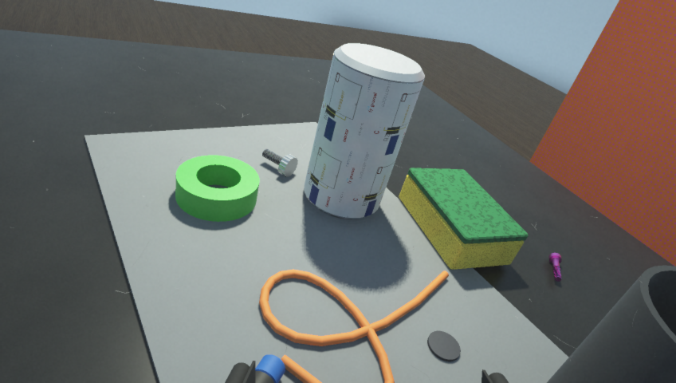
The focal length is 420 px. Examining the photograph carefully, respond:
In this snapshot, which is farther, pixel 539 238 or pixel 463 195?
pixel 539 238

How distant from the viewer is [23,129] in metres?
0.34

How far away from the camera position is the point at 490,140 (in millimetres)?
561

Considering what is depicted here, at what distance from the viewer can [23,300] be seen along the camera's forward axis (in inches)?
8.51

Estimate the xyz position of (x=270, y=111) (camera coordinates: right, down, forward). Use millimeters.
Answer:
(-77, -91, 475)

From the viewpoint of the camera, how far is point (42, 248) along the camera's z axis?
0.25 metres

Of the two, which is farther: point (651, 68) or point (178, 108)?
point (651, 68)

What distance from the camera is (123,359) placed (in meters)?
0.20

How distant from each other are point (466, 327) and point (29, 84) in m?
0.44

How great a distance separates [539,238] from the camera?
38.3 cm

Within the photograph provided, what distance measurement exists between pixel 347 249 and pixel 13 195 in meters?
0.23

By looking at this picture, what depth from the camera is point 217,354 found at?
0.700 ft

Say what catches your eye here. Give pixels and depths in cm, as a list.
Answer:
- sponge [461,219]: 31.2 cm
- bolt [284,163]: 35.3 cm
- coin [443,345]: 24.9 cm
- can [360,128]: 28.6 cm

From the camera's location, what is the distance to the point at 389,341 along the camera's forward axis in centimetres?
24.5

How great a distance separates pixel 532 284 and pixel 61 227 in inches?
13.16

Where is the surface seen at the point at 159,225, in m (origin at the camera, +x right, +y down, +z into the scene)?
(-0.120, 0.023, 0.280)

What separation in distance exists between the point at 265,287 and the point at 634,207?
1.62 meters

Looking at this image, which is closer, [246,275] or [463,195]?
[246,275]
